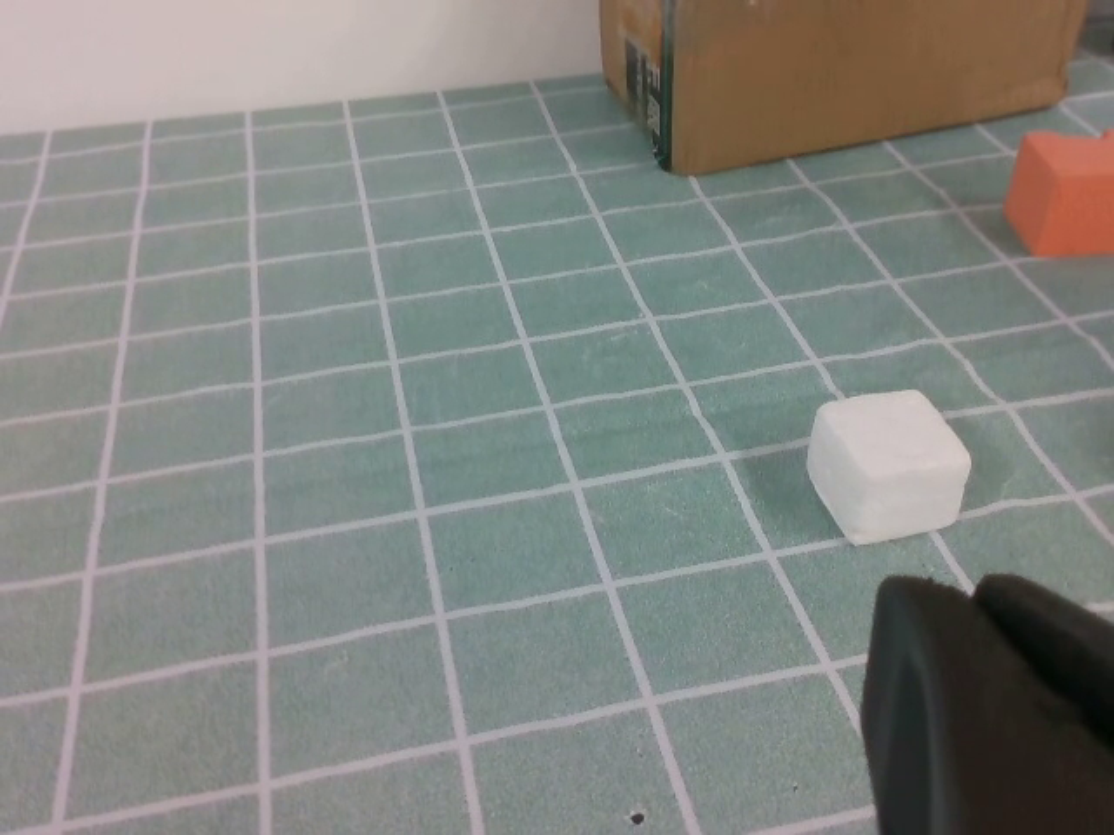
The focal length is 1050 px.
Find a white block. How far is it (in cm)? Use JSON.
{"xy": [888, 461], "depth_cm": 30.5}
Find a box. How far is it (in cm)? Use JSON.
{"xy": [733, 82], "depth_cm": 46.1}
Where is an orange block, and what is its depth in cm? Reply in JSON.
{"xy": [1062, 190], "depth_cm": 40.7}
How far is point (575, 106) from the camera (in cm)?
55.2
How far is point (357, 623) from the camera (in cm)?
30.7
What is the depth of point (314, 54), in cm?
55.1
